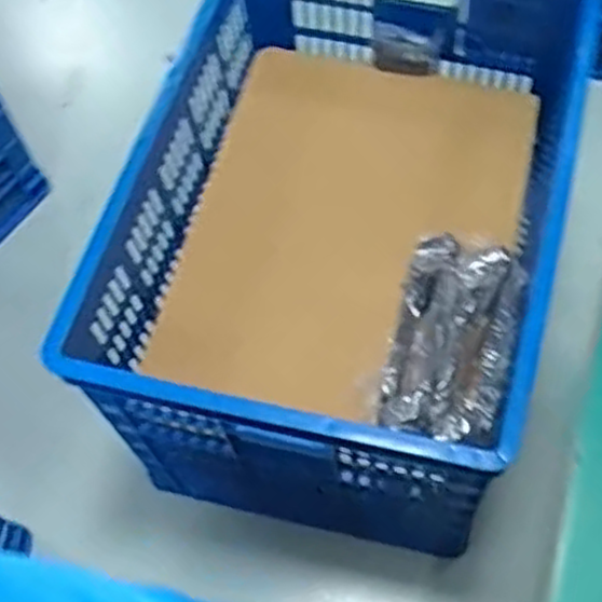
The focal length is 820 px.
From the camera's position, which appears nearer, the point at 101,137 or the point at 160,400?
the point at 160,400

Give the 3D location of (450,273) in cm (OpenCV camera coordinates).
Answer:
(16.7, -3.0, 91.1)

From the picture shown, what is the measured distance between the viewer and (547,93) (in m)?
1.166

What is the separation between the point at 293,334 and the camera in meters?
1.159

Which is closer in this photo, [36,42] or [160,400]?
[160,400]

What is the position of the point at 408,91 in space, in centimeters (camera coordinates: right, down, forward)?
(14.1, -26.8, 108.5)

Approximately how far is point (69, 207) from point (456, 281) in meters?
1.040

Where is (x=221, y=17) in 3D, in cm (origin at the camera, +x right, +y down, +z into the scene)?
(-9.3, -34.3, 106.9)

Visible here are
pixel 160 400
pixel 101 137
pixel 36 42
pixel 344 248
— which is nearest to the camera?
pixel 160 400

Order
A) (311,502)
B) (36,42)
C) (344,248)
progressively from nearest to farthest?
(311,502)
(344,248)
(36,42)

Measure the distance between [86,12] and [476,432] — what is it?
1170 mm

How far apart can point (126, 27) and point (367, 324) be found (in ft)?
2.880

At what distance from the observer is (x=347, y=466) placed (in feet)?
2.949

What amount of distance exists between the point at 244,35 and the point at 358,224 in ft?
0.948

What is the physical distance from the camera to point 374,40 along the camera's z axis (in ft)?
3.795

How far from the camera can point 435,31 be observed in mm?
1140

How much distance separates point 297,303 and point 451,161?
0.286 metres

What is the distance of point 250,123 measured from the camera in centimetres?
110.2

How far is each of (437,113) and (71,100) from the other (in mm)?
807

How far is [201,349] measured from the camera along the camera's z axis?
1.144 metres

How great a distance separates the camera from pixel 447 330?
35.18 inches

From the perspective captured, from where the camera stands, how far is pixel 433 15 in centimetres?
112.3

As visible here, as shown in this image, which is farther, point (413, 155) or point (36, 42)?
point (36, 42)
